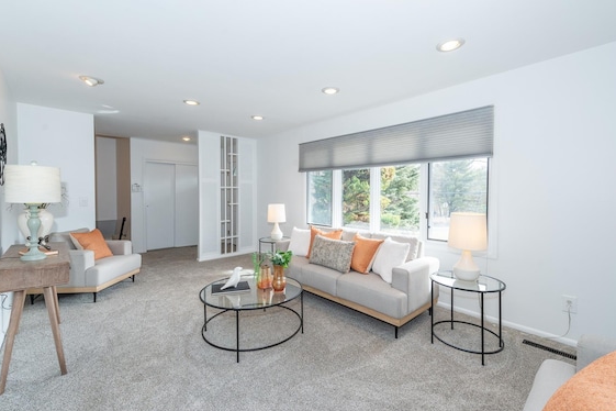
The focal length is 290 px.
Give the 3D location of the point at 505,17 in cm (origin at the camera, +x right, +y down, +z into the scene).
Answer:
(121, -115, 173)

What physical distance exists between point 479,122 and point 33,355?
417cm

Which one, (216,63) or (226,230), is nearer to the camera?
(216,63)

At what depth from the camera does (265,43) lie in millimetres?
2085

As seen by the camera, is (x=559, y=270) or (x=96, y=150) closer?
(x=559, y=270)

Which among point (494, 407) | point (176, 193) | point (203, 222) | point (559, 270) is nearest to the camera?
point (494, 407)

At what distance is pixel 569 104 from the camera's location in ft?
7.29

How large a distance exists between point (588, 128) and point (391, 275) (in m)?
1.92

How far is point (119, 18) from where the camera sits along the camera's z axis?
71.9 inches

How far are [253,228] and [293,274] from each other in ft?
8.77

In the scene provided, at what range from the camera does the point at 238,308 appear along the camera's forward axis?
220cm

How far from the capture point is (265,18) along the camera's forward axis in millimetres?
1786

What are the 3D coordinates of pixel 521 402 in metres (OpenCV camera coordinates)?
(1.25, 1.15, 1.70)

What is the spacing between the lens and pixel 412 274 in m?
2.50

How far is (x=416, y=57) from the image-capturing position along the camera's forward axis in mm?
2267

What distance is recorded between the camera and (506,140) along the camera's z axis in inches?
101

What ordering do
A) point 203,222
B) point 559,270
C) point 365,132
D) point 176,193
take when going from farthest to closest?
point 176,193, point 203,222, point 365,132, point 559,270

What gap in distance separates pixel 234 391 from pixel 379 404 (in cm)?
88

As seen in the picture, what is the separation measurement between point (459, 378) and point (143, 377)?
6.89ft

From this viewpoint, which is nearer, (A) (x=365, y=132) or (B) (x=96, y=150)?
(A) (x=365, y=132)

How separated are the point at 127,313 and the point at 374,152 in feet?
10.7

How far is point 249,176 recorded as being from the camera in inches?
229

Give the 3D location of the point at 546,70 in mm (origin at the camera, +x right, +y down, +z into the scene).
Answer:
(1953, -1103, 2309)
